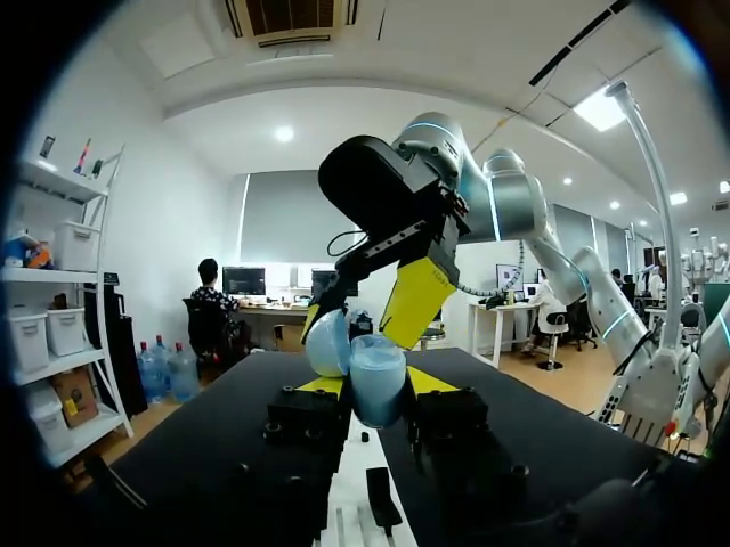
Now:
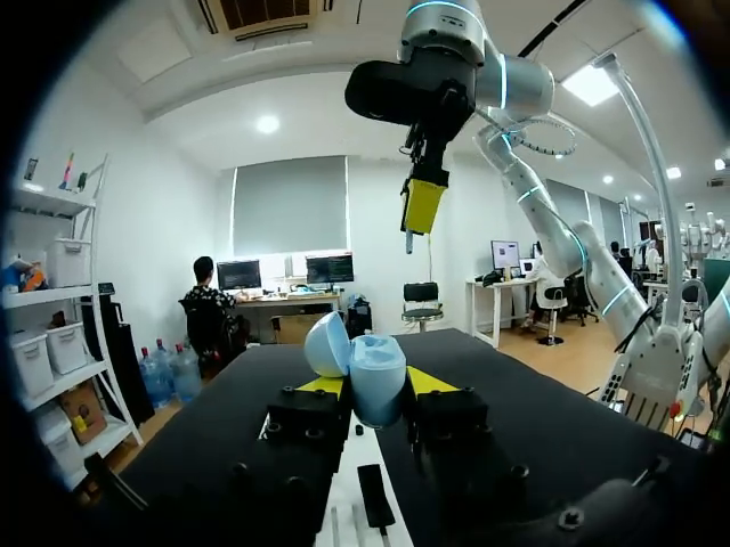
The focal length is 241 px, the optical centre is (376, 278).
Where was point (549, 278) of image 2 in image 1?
[551, 303]
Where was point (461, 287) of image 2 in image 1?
[464, 309]
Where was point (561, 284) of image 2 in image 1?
[564, 309]
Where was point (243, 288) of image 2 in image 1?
[247, 294]
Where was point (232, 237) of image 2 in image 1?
[239, 242]
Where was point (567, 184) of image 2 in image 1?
[574, 209]
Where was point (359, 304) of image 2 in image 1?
[362, 320]
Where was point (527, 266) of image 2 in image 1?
[531, 290]
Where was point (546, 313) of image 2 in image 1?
[547, 338]
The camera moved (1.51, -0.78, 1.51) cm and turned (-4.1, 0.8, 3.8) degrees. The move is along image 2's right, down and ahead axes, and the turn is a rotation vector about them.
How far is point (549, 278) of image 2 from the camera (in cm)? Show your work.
Same point in image 1: (551, 303)
Lens distortion: too large to triangulate
Depth: about 207.7 cm
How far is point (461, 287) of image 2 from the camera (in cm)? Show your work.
Same point in image 1: (464, 309)
Lens distortion: small
With the camera's turn undone = (464, 309) rotated by (4.1, -0.8, -3.8) degrees = (461, 286)
Shift in y = 286 - 287 = -1 px, too small to triangulate
Depth: about 293.8 cm
